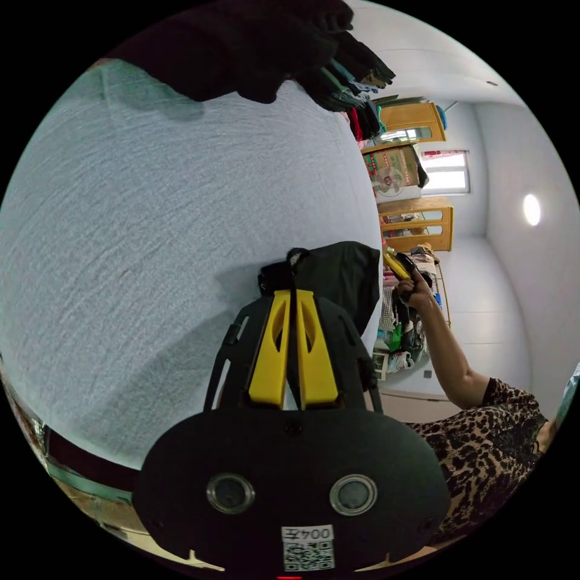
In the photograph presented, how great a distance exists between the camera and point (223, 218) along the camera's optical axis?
14.7 centimetres

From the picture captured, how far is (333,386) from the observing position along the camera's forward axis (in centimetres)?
6.4

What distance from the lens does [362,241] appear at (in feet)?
1.860

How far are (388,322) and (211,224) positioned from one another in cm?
205.8

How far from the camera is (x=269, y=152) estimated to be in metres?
0.192

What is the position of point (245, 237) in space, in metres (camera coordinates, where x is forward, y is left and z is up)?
(0.171, 0.049, 0.061)

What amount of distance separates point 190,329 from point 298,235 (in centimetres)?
19.7

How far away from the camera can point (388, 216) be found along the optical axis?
3.152 metres

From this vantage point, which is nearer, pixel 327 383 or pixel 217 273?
pixel 327 383

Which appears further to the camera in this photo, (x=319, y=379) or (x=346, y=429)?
(x=319, y=379)

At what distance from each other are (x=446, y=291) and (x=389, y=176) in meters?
2.128

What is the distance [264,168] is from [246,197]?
63 mm

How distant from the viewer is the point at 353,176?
1.742ft

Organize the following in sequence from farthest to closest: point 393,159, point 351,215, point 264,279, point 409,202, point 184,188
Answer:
point 409,202 → point 393,159 → point 351,215 → point 264,279 → point 184,188

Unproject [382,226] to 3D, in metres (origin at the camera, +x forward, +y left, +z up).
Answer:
(3.113, -1.890, 1.433)

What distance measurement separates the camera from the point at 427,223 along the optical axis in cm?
256.1

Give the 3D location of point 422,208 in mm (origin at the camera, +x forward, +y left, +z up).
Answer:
(2452, -2506, 1679)

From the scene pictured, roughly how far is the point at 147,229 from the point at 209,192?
0.068 metres

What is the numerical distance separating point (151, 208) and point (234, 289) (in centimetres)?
10.4

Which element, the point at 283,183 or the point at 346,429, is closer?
the point at 346,429

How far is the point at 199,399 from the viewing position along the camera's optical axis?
12.7 centimetres

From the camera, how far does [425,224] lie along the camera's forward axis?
2600 mm

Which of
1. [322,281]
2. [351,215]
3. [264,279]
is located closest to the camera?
[264,279]
